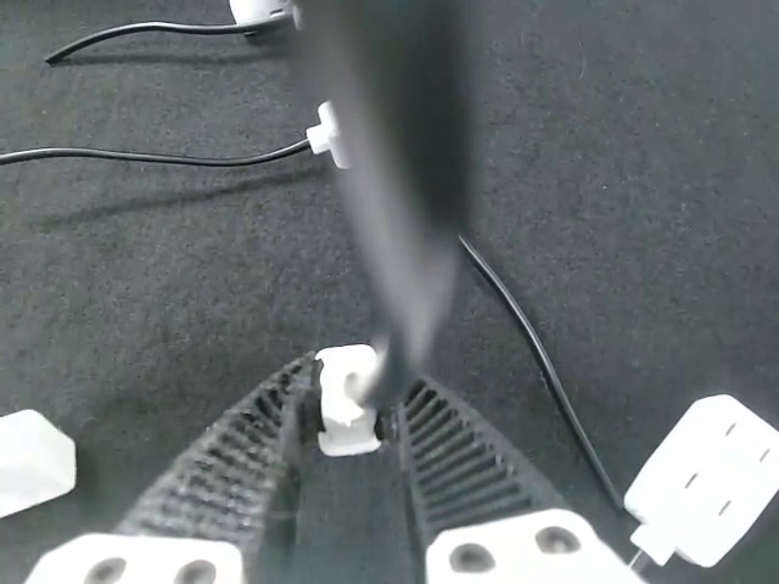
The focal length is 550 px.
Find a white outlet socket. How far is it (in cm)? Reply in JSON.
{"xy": [713, 475], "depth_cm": 17.1}
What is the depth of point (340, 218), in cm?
23.5
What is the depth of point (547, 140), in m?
0.245
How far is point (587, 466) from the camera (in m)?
0.194
